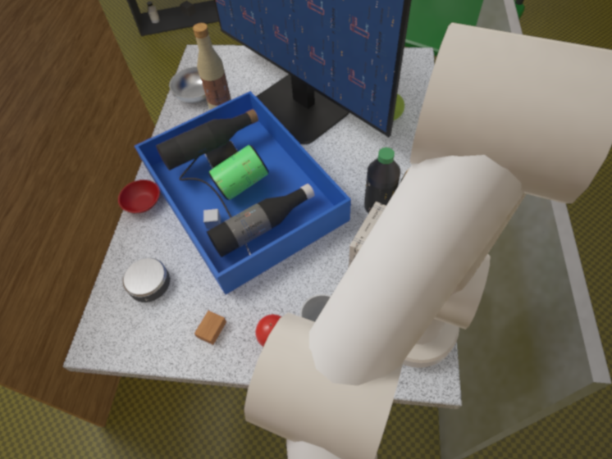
Is it the case that the block seen at (x=210, y=327) lies farther from the camera than the bowl seen at (x=139, y=196)?
A) No
B) Yes
A
At what distance from the camera does point (x=536, y=308) appear?
A) 38.4 cm
B) 72.6 cm
C) 137.0 cm
B
What depth would a depth sensor at the camera report for the monitor seen at (x=322, y=48)?
A) 19.3 cm
B) 32.6 cm
C) 55.0 cm
D) 92.9 cm
D
What distance separates the bowl seen at (x=139, y=196) from the can seen at (x=239, y=172)?
A) 42.3 cm
B) 25.6 cm
C) 15.5 cm
B
